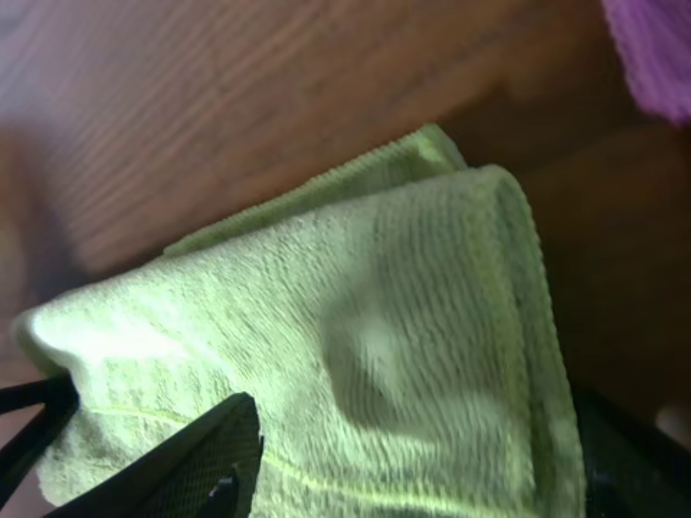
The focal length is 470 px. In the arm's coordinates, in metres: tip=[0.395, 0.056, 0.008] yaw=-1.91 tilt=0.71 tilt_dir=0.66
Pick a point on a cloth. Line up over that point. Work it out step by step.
Cloth: at (349, 304)
Going straight down, the gripper lands at: (411, 426)
Offset right in the picture ≈ -0.016 m
Offset up in the picture ≈ 0.023 m
Picture right, in the arm's axes = (cos(yaw), sin(yaw)) = (cos(-1.91), sin(-1.91)) = (-0.333, -0.943)
Picture up, in the arm's axes = (-sin(yaw), cos(yaw)) = (0.943, -0.333)
Move = offset right × picture right + offset up × picture up = -0.016 × (-0.333, -0.943) + 0.023 × (0.943, -0.333) = (0.027, 0.007) m
Target = tip + move = (0.395, 0.056) + (0.027, 0.007) = (0.422, 0.063) m
Distance to move = √(0.027² + 0.007²) = 0.028 m
Already lined up (within 0.02 m)? 0.028 ≥ 0.02, so no
